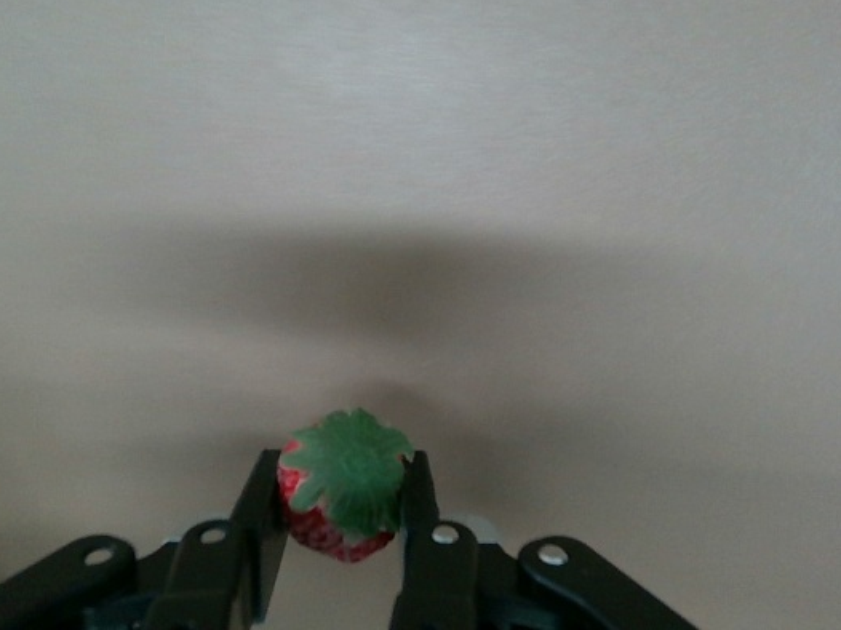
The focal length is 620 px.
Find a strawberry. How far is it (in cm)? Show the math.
Position in the image: (341, 466)
Edges: (327, 553), (355, 410)
Span in the image = sqrt((355 - 327)**2 + (553 - 410)**2) = 146 px
Real span ~ 3.5 cm
Distance = focal length * real span / span in the image = 620 * 3.5 / 146 = 14.9 cm
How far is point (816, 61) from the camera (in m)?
0.18
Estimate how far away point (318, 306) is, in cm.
19.2
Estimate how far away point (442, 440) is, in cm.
19.6
